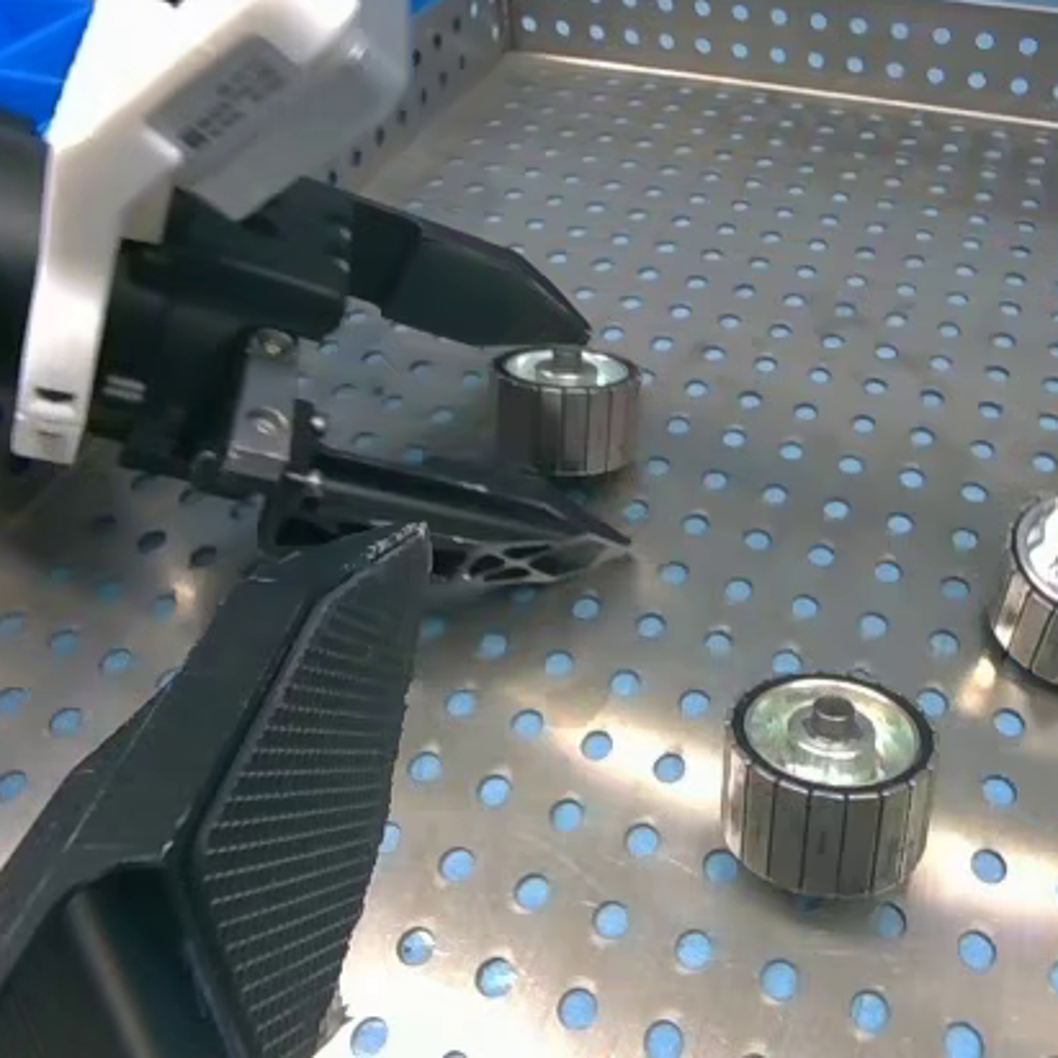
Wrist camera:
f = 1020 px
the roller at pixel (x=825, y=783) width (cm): 3.7
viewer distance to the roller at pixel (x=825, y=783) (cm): 17.5
